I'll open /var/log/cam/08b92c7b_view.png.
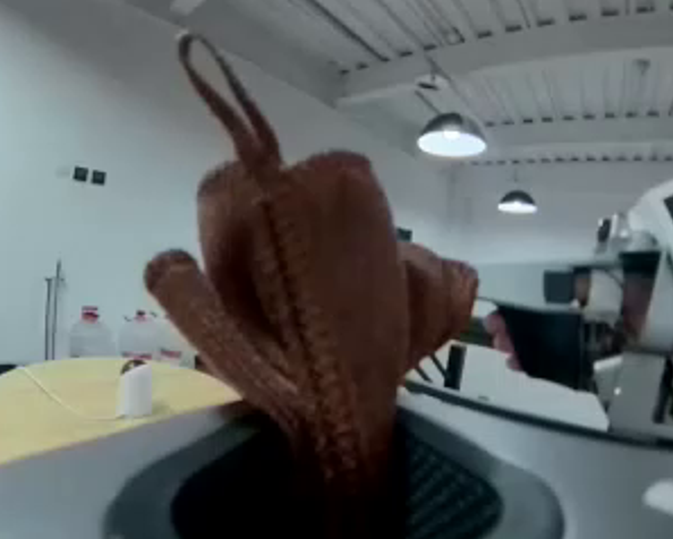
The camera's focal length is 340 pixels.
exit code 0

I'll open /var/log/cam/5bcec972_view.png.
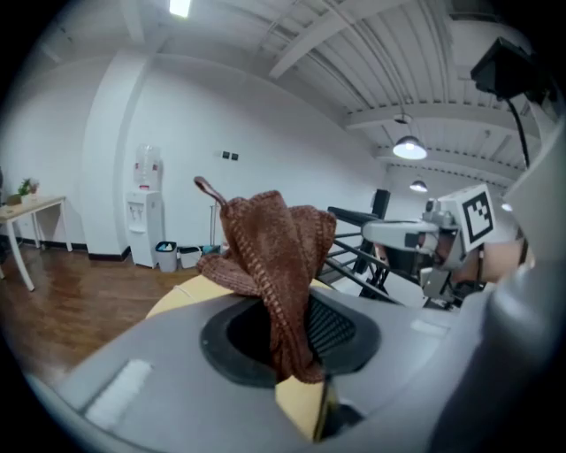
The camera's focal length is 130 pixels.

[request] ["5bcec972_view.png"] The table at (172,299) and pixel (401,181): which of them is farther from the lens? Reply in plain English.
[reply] Pixel (401,181).
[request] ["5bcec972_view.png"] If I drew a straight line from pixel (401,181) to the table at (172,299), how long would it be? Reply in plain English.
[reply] That's roughly 636 centimetres.
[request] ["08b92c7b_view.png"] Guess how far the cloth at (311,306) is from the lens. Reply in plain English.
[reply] About 9 centimetres.
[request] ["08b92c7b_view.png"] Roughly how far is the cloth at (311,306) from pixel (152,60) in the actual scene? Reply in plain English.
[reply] Around 263 centimetres, point to point.
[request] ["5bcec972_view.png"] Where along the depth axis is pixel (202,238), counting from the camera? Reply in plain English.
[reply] The camera is 160 centimetres from pixel (202,238).
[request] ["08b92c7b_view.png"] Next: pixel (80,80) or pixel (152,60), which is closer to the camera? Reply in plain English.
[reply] The closer one is pixel (80,80).
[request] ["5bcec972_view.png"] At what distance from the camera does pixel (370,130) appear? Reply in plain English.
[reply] Somewhere near 256 centimetres.
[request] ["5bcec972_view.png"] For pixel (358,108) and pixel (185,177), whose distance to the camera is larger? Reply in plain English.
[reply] My answer is pixel (358,108).
